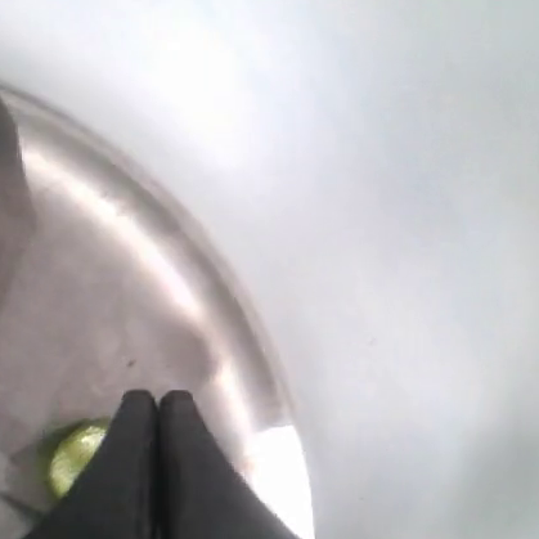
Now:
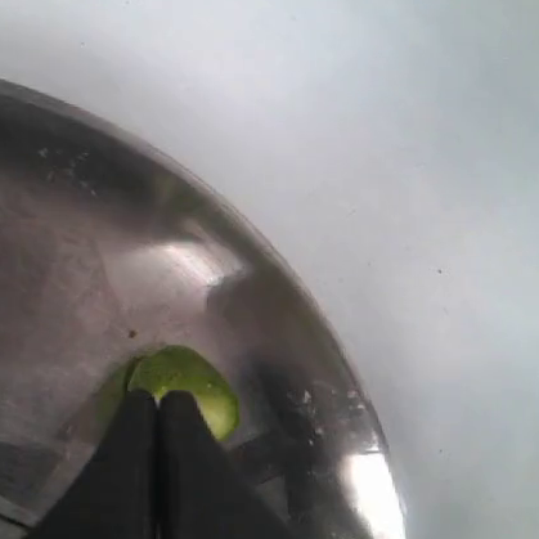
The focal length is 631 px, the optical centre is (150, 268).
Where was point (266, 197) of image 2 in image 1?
[246, 269]
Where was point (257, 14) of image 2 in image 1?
[248, 121]
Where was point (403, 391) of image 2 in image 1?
[342, 444]
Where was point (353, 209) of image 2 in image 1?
[311, 286]
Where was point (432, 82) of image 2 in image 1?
[376, 190]
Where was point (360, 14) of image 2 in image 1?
[324, 129]
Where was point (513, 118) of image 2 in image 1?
[436, 226]
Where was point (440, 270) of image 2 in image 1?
[375, 345]
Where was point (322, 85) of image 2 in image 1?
[293, 183]
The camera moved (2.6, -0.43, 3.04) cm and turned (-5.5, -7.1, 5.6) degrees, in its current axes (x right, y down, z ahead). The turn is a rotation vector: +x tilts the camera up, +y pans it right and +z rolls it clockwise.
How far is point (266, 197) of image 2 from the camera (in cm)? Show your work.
Match in image 1: (246, 269)
Lens distortion: small
Corrected for the turn = (246, 269) rotated by (5.5, 7.1, -5.6) degrees = (325, 194)
Shift in x = 325 − 266 = 59 px
Pixels from centre = 325 − 150 = 175 px
Depth = (focal length × move right − pixels from centre × move ahead) / shift = (631 × 2.6 − 175 × 3.04) / 59 = (1640.6 − 532) / 59 = 1108.6 / 59 = 18.8 cm
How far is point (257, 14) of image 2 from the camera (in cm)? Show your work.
Match in image 1: (248, 121)
Lens distortion: small
Corrected for the turn = (248, 121) rotated by (5.5, 7.1, -5.6) degrees = (315, 37)
Shift in x = 315 − 257 = 58 px
Pixels from centre = 315 − 150 = 165 px
Depth = (focal length × move right − pixels from centre × move ahead) / shift = (631 × 2.6 − 165 × 3.04) / 58 = (1640.6 − 501.6) / 58 = 1139 / 58 = 19.6 cm
